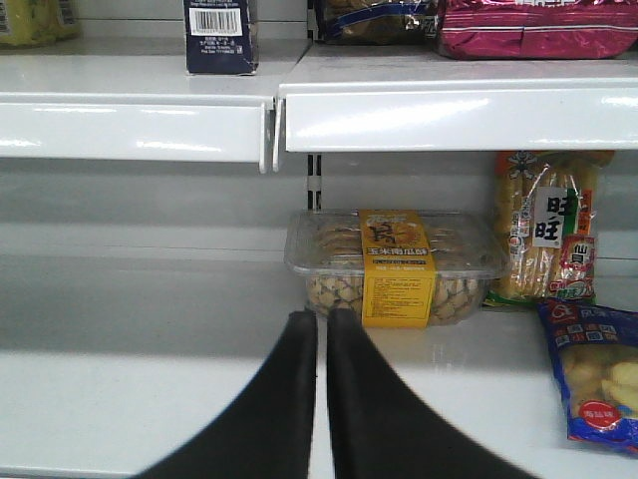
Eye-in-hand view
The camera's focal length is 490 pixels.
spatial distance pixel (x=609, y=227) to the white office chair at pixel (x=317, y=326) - can't see any white office chair
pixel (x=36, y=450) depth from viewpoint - 44 cm
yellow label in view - yes
